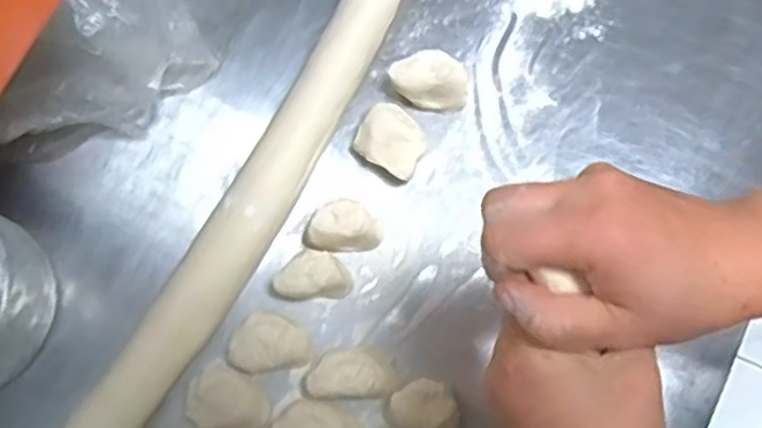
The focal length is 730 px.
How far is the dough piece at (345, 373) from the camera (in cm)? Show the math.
Endpoints: (304, 379), (398, 376)
True span ≈ 6.7 cm
Span in pixels = √((398 − 304)² + (379 − 376)²) = 94 px
Depth = focal length × true span / span in pixels = 730 × 6.7 / 94 = 52.0 cm
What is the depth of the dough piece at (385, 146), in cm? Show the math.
Endpoints: (362, 120), (422, 155)
True span ≈ 5.4 cm
Span in pixels = √((422 − 362)² + (155 − 120)²) = 69 px
Depth = focal length × true span / span in pixels = 730 × 5.4 / 69 = 57.1 cm
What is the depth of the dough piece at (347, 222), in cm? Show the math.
Endpoints: (304, 231), (382, 231)
True span ≈ 5.8 cm
Span in pixels = 382 − 304 = 78 px
Depth = focal length × true span / span in pixels = 730 × 5.8 / 78 = 54.3 cm
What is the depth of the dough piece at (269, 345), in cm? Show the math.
Endpoints: (227, 347), (312, 347)
True span ≈ 6.0 cm
Span in pixels = 312 − 227 = 85 px
Depth = focal length × true span / span in pixels = 730 × 6.0 / 85 = 51.5 cm
